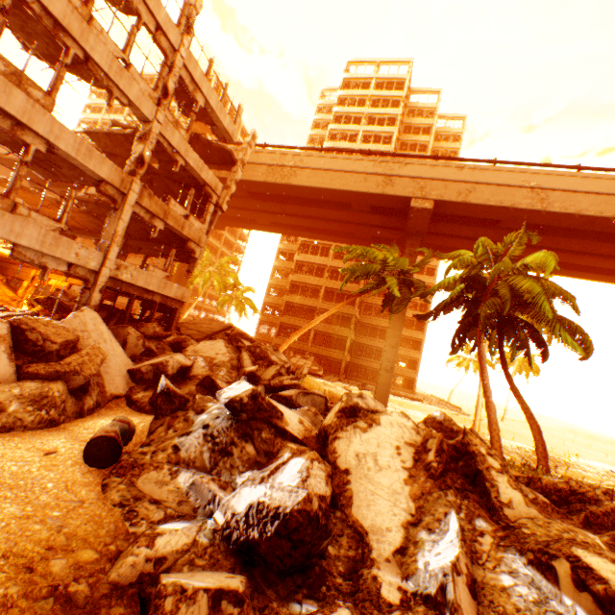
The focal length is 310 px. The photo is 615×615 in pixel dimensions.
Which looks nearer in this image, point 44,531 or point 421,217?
point 44,531

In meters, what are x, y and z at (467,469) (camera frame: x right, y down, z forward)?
(2.53, 2.56, 4.87)

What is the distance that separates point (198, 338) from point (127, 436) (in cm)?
1195

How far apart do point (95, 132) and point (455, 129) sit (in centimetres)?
5646

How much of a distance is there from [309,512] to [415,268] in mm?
16903

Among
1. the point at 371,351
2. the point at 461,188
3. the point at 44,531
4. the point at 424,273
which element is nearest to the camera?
the point at 44,531

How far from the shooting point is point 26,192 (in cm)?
1588

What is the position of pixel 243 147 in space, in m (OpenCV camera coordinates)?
(-3.93, -9.83, 18.89)

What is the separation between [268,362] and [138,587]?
10370mm

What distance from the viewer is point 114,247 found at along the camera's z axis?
11.2 metres

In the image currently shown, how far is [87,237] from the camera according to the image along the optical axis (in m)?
18.8

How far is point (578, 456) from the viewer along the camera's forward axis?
26281mm

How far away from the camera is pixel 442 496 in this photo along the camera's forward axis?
4445 mm

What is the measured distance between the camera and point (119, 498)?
422 centimetres

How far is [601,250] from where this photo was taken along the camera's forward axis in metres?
24.4

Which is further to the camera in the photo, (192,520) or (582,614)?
(192,520)

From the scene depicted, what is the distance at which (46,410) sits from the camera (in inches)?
229

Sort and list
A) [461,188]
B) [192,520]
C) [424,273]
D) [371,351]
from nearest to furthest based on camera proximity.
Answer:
[192,520] → [461,188] → [424,273] → [371,351]

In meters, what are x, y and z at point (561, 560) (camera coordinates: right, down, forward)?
(2.49, 2.48, 3.01)

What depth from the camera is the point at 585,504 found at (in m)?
4.79

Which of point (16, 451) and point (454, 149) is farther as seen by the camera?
point (454, 149)

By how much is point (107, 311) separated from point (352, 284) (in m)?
31.2

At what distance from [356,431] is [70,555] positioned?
412 cm
